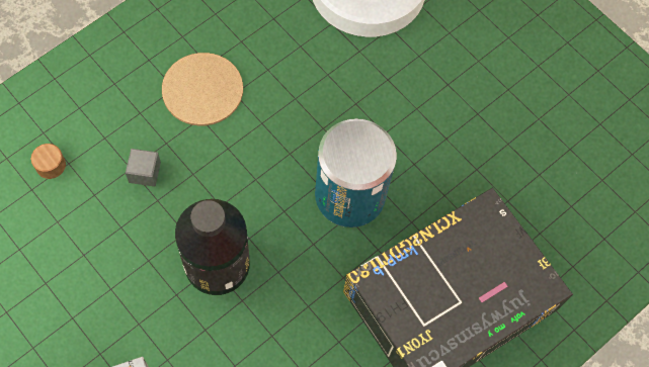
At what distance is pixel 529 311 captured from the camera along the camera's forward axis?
91.0cm

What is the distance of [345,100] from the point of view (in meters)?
1.058

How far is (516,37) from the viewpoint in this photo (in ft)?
3.600

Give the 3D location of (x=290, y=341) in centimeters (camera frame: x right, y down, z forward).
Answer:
(-3.4, 15.6, 95.1)

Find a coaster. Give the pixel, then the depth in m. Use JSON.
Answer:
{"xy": [203, 89], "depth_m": 1.051}

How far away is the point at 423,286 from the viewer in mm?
915

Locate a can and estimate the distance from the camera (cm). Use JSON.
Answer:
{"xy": [353, 172], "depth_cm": 90.4}

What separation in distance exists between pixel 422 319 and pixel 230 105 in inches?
12.63

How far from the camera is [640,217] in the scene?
3.339 ft

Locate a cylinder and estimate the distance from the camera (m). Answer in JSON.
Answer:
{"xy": [48, 161], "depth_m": 0.991}

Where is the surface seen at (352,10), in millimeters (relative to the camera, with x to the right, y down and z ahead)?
(31, -190, 1062)

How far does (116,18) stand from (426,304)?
0.482 meters

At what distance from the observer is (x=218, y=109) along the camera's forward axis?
104.2 cm

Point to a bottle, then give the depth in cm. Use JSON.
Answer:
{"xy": [213, 246], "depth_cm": 86.8}

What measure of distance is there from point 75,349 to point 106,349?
31 millimetres

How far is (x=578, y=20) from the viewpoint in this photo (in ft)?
3.640

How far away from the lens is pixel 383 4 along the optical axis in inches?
41.98
